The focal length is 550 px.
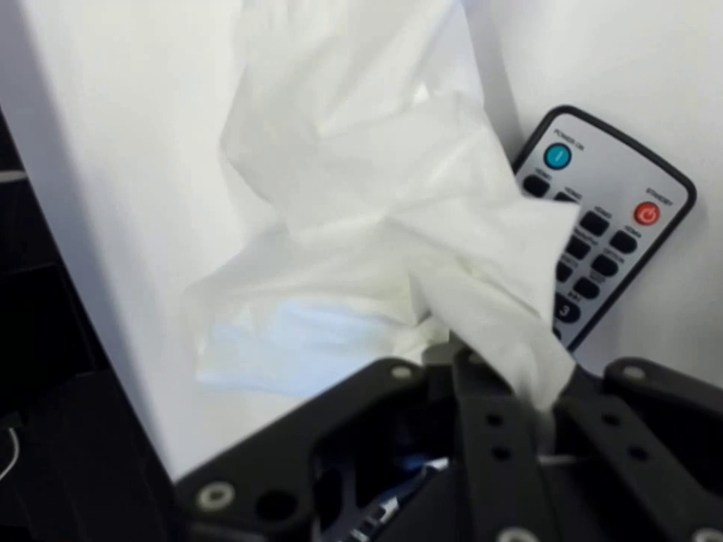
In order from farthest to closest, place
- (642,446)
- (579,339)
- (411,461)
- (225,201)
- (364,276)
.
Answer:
(225,201)
(579,339)
(364,276)
(411,461)
(642,446)

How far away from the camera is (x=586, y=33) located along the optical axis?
173 mm

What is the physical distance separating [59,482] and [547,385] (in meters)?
1.445

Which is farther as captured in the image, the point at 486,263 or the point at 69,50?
the point at 69,50

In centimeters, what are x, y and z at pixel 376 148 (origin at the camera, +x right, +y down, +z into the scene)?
(0.5, -3.5, 15.8)

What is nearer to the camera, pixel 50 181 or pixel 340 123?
pixel 340 123

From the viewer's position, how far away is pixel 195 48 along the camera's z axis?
203 millimetres

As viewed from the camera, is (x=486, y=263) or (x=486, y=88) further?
(x=486, y=88)

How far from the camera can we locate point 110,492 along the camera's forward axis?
1.252 m

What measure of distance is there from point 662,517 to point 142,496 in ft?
4.453

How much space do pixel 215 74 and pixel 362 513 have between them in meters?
0.161

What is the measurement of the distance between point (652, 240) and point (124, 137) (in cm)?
19.3

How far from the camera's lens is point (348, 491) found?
106 millimetres

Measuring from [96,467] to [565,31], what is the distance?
4.438 ft

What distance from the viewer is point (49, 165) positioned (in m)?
0.226

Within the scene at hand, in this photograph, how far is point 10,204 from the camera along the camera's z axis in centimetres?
113.1

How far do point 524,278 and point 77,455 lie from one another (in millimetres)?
1362

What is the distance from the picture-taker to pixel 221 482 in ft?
0.290

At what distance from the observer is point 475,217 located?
0.461ft

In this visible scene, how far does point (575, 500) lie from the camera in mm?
86

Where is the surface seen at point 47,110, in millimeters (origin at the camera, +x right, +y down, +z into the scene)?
(-124, -63, 222)

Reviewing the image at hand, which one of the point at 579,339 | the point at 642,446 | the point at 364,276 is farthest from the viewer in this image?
the point at 579,339

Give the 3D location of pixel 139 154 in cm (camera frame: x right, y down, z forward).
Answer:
(-8.6, -4.5, 21.7)
